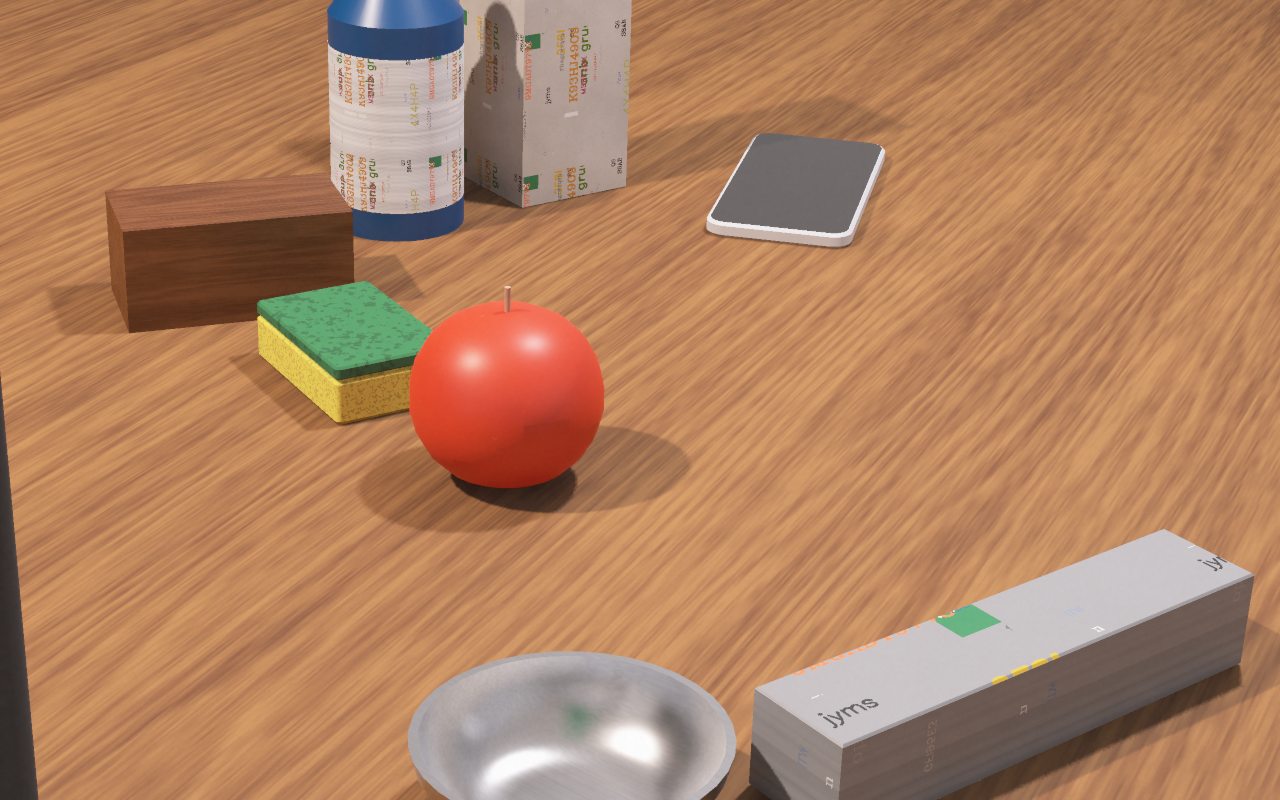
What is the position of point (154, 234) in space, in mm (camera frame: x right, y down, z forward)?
(-219, -75, 1050)

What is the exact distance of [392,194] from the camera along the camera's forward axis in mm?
1173

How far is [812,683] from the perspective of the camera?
0.74 meters

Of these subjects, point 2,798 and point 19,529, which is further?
point 19,529

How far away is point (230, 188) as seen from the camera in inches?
43.37

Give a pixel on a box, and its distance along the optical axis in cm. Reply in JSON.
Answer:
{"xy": [1001, 676], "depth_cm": 74.3}

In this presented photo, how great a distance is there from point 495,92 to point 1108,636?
56.7 cm

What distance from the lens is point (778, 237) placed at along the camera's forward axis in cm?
119.7

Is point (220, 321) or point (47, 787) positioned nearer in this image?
point (47, 787)

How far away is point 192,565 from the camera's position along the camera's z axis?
2.849 feet

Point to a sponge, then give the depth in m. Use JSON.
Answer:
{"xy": [343, 348], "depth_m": 0.990}

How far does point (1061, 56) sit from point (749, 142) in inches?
11.56

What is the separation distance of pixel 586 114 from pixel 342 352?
0.30 meters

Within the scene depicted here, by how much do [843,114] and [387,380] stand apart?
503 millimetres

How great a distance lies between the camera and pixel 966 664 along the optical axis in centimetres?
74.9

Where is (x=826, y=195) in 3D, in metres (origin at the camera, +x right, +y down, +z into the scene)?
(0.100, -0.109, 1.244)

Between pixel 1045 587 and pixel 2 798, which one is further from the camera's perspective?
pixel 1045 587

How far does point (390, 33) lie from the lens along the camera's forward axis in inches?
44.81

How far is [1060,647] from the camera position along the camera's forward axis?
2.497 feet
